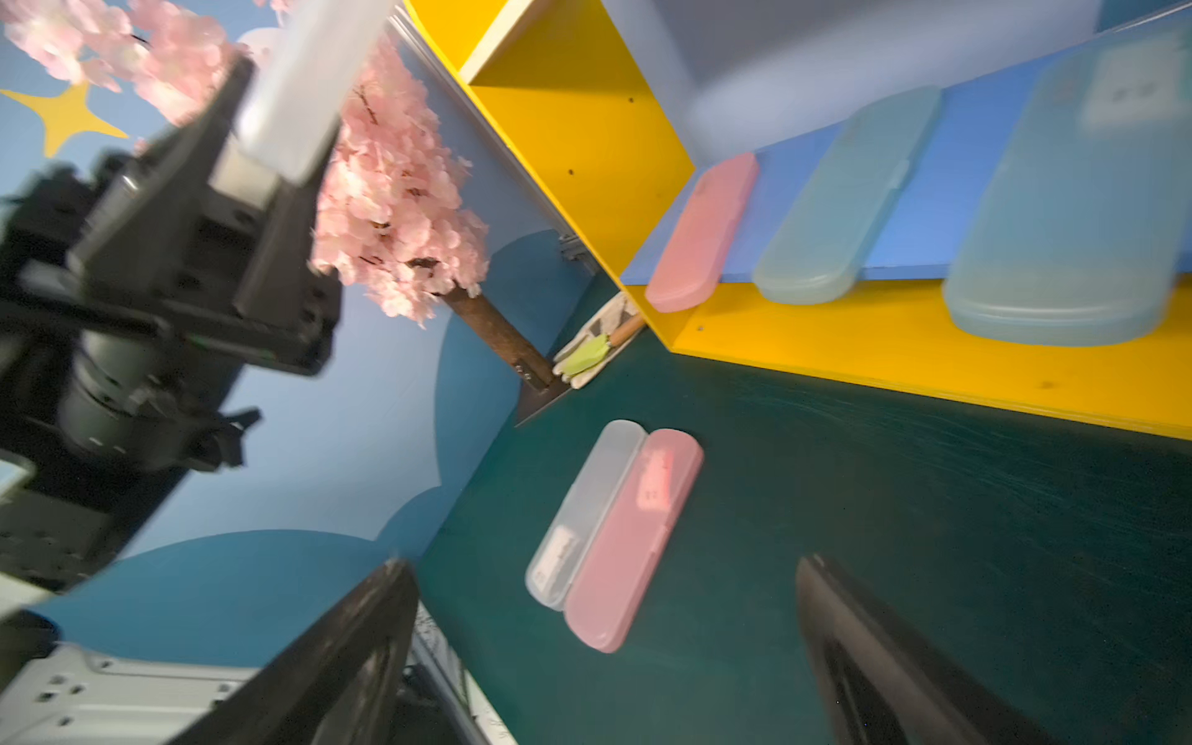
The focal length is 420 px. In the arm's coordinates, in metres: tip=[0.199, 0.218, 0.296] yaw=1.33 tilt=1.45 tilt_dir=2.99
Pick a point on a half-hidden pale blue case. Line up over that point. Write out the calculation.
Half-hidden pale blue case: pixel (845, 200)
Spot straight below the gripper: below the image
Gap right in the image ≈ 0.151 m
Gap up in the image ≈ 0.285 m
Image right, in the arm's axes = (cos(yaw), sin(yaw)) = (cos(1.33), sin(1.33)) = (0.238, 0.971)
Image up, in the arm's axes = (-sin(yaw), cos(yaw)) = (-0.971, 0.238)
Move = gap right × image right + gap up × image up = 0.151 × (0.238, 0.971) + 0.285 × (-0.971, 0.238) = (-0.241, 0.214) m
Goal = tip + move = (0.199, 0.218) + (-0.241, 0.214) = (-0.042, 0.432) m
Distance to move = √((-0.241)² + 0.214²) = 0.322 m
Lined up before the move (within 0.02 m)? 0.322 ≥ 0.02, so no
